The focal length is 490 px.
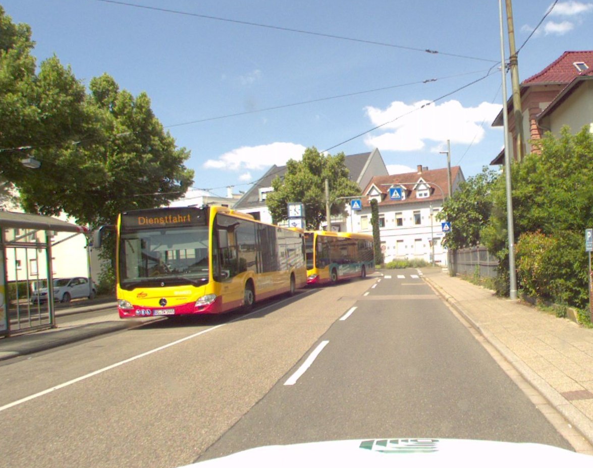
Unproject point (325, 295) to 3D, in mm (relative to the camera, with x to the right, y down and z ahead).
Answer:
(1310, 2502, 20108)

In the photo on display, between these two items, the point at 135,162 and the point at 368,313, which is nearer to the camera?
the point at 368,313

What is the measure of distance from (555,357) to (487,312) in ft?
15.4

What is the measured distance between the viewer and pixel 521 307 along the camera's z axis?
11.0 m

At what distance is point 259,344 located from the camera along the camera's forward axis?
30.1 feet

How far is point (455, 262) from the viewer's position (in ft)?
89.3

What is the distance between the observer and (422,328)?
9845 millimetres

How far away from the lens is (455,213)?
86.0 feet

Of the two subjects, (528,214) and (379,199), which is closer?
(528,214)

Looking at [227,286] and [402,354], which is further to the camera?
[227,286]

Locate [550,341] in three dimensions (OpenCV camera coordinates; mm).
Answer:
(4001, 1677, 7041)

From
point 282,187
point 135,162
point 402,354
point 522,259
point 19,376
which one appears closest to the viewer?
point 402,354

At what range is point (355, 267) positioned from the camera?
103 feet

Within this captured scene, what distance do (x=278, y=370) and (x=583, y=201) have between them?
9492 mm

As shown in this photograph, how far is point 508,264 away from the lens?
1307 centimetres

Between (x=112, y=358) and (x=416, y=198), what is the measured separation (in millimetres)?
56969

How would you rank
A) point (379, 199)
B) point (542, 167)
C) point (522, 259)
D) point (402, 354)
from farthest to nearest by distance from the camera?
point (379, 199)
point (542, 167)
point (522, 259)
point (402, 354)

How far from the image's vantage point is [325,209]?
44.1 m

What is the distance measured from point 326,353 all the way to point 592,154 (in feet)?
31.2

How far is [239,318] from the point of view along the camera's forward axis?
44.7ft

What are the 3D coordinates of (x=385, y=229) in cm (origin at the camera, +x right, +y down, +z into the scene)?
(1222, -64, 6447)

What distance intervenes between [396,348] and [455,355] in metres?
1.11

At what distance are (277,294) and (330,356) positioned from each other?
420 inches
